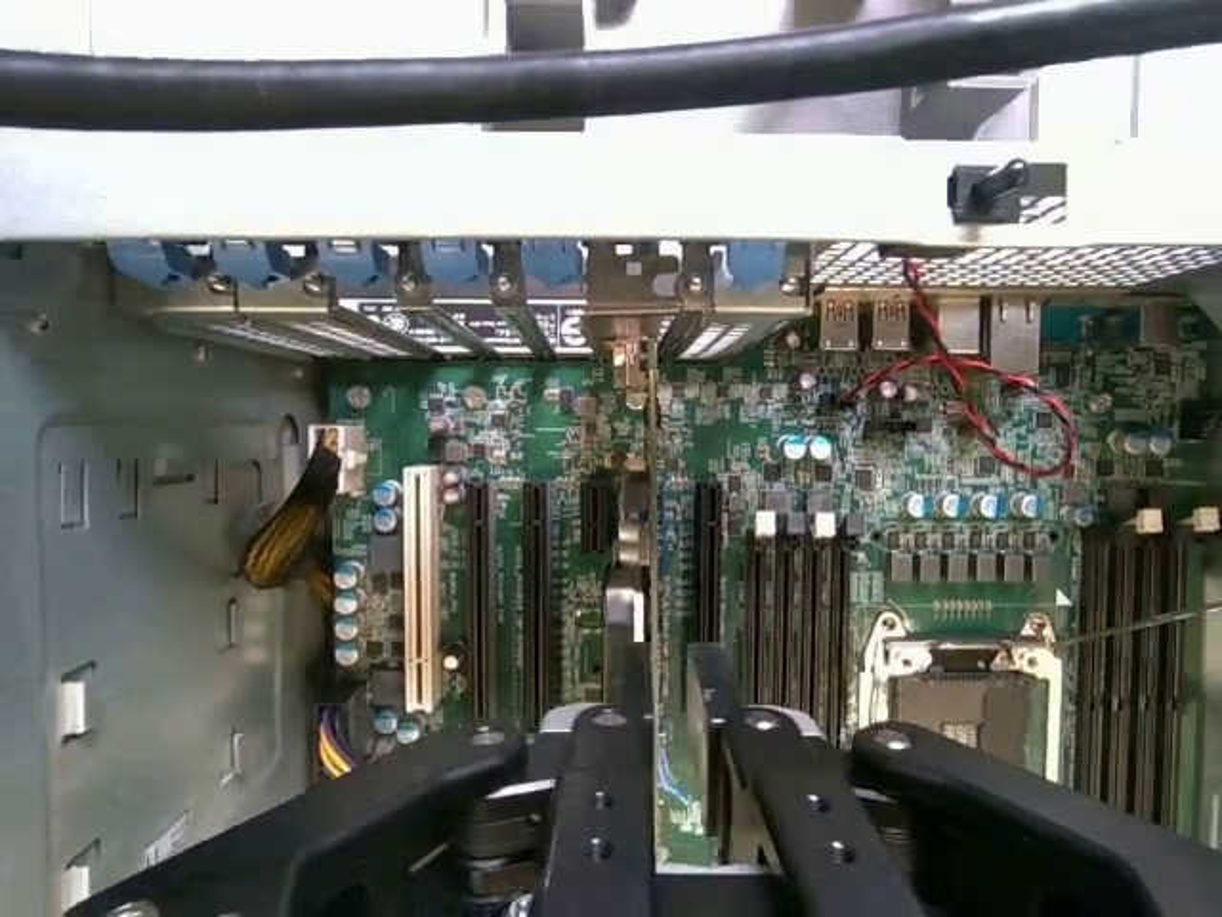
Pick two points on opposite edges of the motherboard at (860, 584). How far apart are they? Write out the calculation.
Actual span ≈ 31.6 cm
Edge pixels: (333, 627), (1197, 557)
Span in the image = √((1197 - 333)² + (627 - 557)²) = 867 px
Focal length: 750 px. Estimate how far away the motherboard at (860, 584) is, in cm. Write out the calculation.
Distance = focal length · actual span / span in the image = 750 · 31.6 / 867 = 27.3 cm
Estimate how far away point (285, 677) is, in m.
0.252
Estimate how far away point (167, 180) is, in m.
0.116
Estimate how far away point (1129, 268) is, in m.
0.209
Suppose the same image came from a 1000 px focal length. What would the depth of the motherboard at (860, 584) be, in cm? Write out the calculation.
Distance = focal length · actual span / span in the image = 1000 · 31.6 / 867 = 36.4 cm
